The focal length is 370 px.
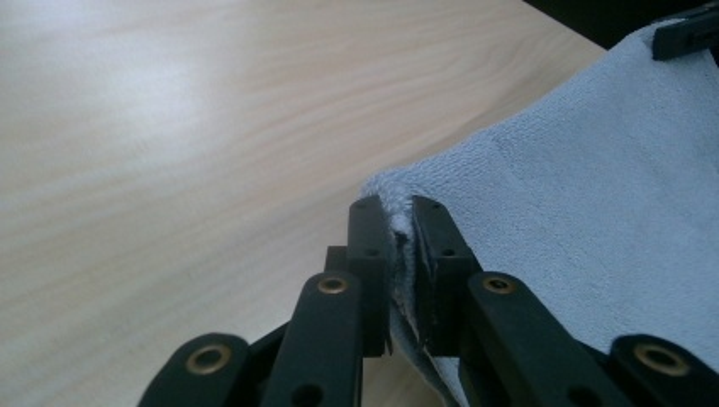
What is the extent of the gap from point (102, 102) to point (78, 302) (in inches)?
4.57

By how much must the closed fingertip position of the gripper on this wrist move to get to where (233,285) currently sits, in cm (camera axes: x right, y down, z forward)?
(-6.2, 2.7, 3.9)

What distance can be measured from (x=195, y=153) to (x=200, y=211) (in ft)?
0.125

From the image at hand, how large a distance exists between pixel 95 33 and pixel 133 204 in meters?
0.144

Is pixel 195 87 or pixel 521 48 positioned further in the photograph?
pixel 521 48

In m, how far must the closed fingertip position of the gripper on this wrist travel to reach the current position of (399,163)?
0.122

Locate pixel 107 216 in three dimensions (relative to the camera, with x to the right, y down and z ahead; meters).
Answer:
(-0.108, 0.005, 0.157)

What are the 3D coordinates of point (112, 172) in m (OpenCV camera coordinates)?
(-0.115, -0.015, 0.171)

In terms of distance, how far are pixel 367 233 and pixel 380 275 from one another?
1.4 cm

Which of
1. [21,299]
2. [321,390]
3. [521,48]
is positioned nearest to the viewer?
[321,390]

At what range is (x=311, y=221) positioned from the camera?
18.4cm

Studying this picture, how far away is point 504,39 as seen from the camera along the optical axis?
41.8cm

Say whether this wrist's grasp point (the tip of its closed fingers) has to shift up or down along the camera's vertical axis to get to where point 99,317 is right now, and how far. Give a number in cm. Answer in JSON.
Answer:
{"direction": "down", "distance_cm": 3.4}

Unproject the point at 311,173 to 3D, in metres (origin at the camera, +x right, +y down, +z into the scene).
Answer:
(-0.027, -0.017, 0.204)

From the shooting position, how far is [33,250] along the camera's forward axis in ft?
0.459

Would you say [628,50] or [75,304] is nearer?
[75,304]

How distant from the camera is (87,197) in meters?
0.159

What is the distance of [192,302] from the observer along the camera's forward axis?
0.472ft

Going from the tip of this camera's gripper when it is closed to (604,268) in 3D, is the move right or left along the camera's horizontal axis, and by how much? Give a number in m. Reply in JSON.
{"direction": "right", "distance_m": 0.131}

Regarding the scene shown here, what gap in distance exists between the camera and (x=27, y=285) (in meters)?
0.132

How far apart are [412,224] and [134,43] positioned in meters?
0.234

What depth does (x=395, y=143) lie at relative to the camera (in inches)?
9.49

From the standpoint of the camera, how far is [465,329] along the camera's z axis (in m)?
0.074

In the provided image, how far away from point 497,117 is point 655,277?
154 mm

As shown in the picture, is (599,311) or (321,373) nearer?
(321,373)

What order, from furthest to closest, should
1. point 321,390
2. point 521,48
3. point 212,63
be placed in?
point 521,48 > point 212,63 > point 321,390

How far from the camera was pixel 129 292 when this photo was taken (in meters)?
0.140
